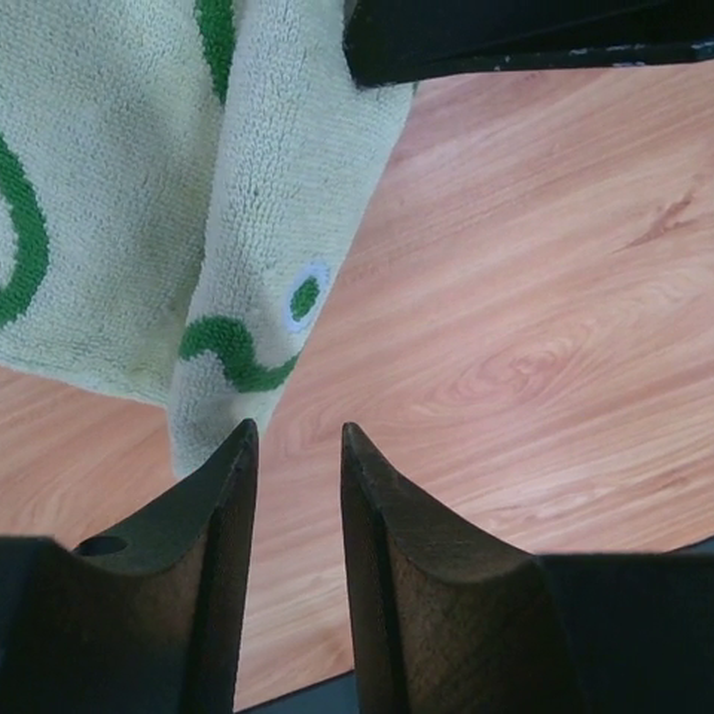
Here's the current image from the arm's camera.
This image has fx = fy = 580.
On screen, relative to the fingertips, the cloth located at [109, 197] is higher.
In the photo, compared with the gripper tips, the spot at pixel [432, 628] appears lower.
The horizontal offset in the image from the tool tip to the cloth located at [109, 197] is 4.7 cm left.
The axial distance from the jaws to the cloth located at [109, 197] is 4.1 cm.
